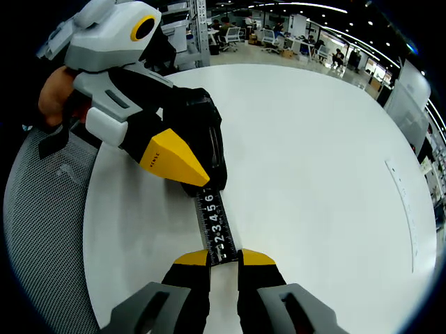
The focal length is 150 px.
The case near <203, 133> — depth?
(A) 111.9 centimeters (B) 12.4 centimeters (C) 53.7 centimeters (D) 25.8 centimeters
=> B
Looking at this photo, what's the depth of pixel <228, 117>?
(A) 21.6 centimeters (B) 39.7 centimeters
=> A
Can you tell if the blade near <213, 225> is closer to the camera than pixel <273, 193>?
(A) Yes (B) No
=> A
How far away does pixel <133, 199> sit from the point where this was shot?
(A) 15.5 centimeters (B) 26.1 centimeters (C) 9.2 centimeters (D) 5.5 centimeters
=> A
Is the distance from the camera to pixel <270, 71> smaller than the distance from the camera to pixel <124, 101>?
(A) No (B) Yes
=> A
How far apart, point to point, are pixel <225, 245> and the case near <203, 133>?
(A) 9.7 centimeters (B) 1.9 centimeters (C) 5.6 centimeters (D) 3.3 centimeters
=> A
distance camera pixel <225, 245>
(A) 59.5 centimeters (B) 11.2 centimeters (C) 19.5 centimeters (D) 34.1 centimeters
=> B
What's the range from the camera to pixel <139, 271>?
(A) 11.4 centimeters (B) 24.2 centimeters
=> A
